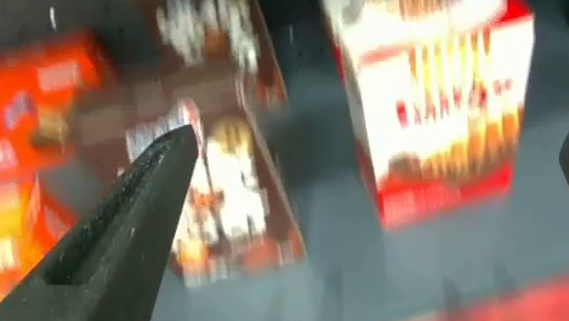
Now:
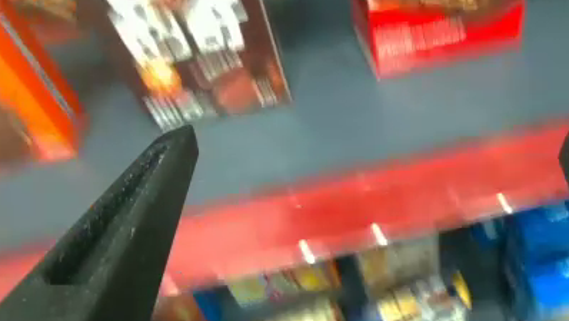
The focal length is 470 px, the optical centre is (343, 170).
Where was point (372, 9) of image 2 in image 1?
[380, 187]
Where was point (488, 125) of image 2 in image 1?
[484, 290]
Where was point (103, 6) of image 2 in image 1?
hidden
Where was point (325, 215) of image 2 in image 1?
out of view
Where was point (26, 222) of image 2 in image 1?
out of view
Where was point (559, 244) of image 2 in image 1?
hidden
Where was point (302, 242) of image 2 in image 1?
out of view
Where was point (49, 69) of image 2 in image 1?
hidden
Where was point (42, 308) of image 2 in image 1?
on the gripper
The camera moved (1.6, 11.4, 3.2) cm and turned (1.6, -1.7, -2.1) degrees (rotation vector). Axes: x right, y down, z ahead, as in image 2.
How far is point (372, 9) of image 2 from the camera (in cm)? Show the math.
Same point in image 1: (380, 187)
Lens distortion: small
Without the rotation = (380, 187) rotated by (-1.6, 1.7, 2.1) degrees = (393, 202)
Disparity in y = 202 - 9 = 193 px
Pixels from centre = 202 - 170 = 32 px
Depth = (focal length * move down - pixels from centre * move ahead) / disparity = (470 * 11.4 - 32 * 3.2) / 193 = (5358 - 102.4) / 193 = 5255.6 / 193 = 27.2 cm
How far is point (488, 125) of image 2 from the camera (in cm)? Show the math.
Same point in image 1: (484, 290)
Lens distortion: small
Without the rotation = (484, 290) rotated by (-1.6, 1.7, 2.1) degrees = (496, 311)
Disparity in y = 311 - 125 = 186 px
Pixels from centre = 311 - 170 = 141 px
Depth = (focal length * move down - pixels from centre * move ahead) / disparity = (470 * 11.4 - 141 * 3.2) / 186 = (5358 - 451.2) / 186 = 4906.8 / 186 = 26.4 cm
